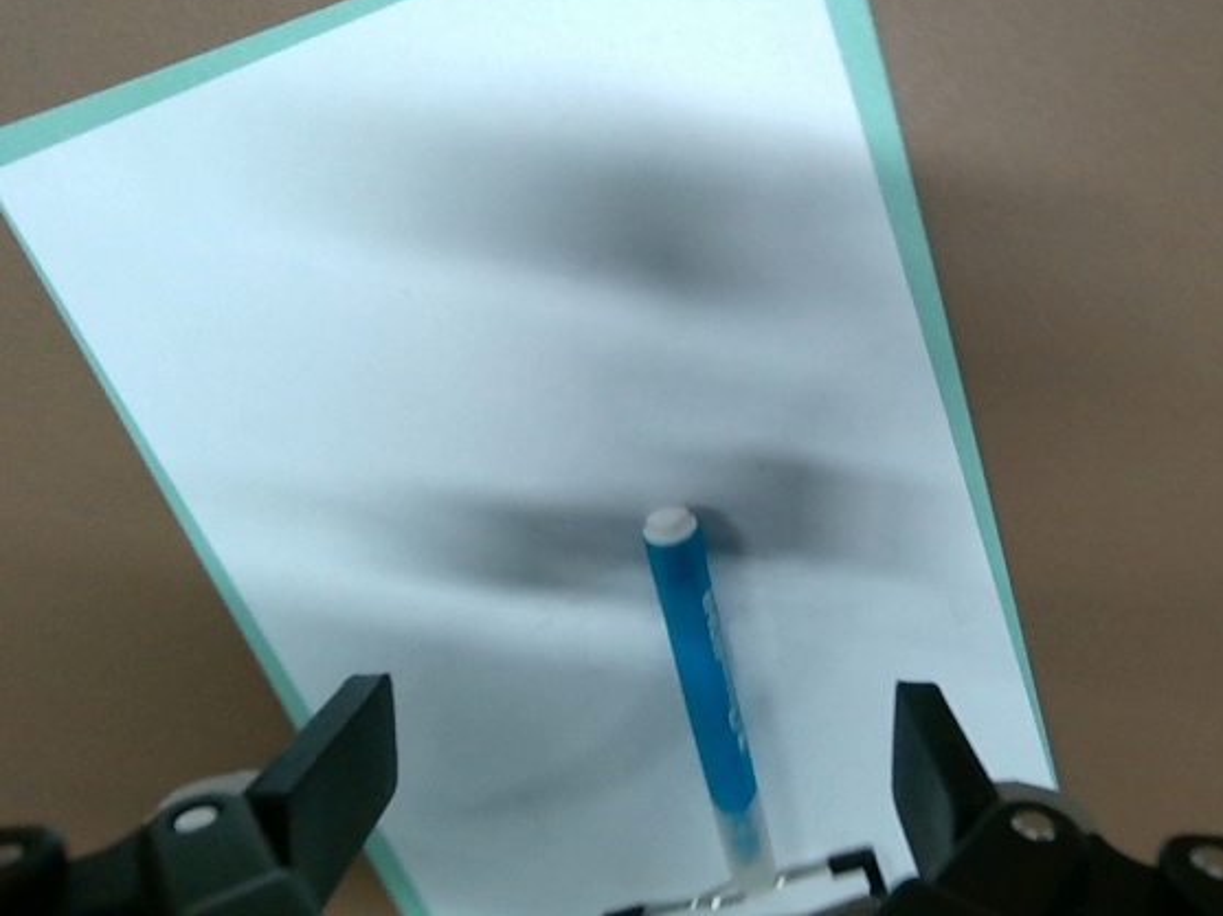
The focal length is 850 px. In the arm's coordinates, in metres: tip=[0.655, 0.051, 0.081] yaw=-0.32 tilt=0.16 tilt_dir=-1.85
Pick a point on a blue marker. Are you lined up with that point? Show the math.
Blue marker: at (675, 548)
Where the gripper would land: (663, 539)
Error right in the image: about 0.003 m
Error up in the image: about -0.001 m
Image right, in the arm's axes = (cos(yaw), sin(yaw)) = (cos(-0.32), sin(-0.32)) = (0.949, -0.315)
Image up, in the arm's axes = (-sin(yaw), cos(yaw)) = (0.315, 0.949)
Move = error right * image right + error up * image up = 0.003 * (0.949, -0.315) + (-0.001) * (0.315, 0.949) = (0.003, -0.002) m
Goal = tip + move = (0.655, 0.051) + (0.003, -0.002) = (0.658, 0.049) m
Length of the move = sqrt(0.003^2 + (-0.002)^2) = 0.004 m
Lined up (within 0.02 m)? 0.004 < 0.02, so yes
